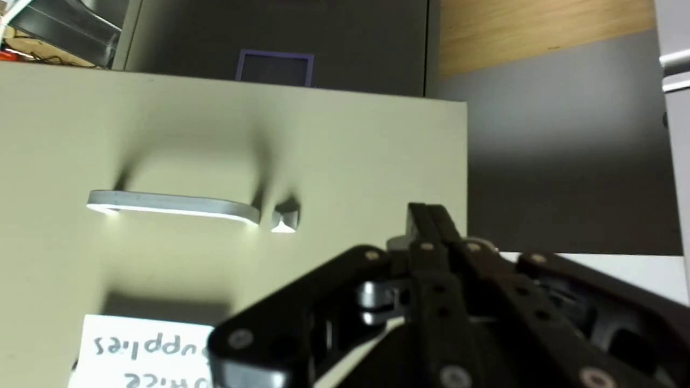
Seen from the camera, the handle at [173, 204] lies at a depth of 285 millimetres.
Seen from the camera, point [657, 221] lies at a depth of 890 millimetres.
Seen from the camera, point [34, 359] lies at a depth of 296 millimetres.
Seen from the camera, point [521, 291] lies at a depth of 97 millimetres.
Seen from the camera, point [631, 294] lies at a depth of 105 millimetres.
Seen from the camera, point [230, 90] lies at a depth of 354 millimetres.
